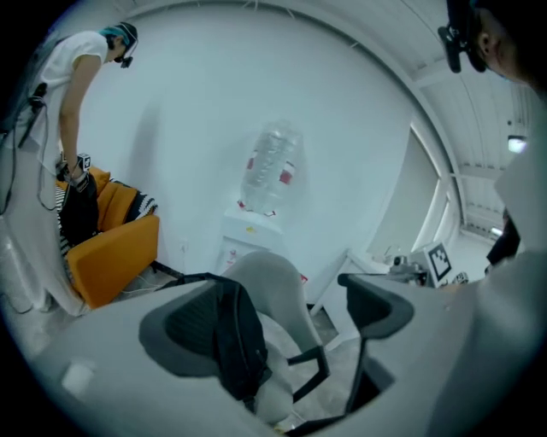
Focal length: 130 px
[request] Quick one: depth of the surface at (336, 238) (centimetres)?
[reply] Roughly 102.9 centimetres.
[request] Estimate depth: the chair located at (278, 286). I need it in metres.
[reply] Roughly 0.480 metres.
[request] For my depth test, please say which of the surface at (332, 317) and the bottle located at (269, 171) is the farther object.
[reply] The surface at (332, 317).
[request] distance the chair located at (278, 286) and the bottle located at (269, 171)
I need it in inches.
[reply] Roughly 19.7 inches.
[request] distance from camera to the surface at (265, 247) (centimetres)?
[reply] Roughly 62.3 centimetres.
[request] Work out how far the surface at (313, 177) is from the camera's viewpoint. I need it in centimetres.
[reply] Roughly 85.3 centimetres.
